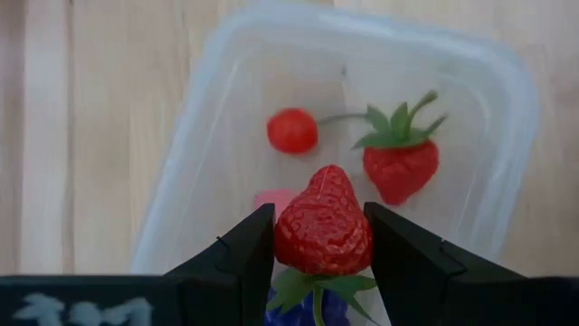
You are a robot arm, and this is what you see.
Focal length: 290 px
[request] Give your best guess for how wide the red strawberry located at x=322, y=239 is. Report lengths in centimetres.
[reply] 2.9
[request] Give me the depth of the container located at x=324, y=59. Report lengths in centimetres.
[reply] 16.3
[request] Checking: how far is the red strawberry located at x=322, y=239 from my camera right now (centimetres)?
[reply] 8.2
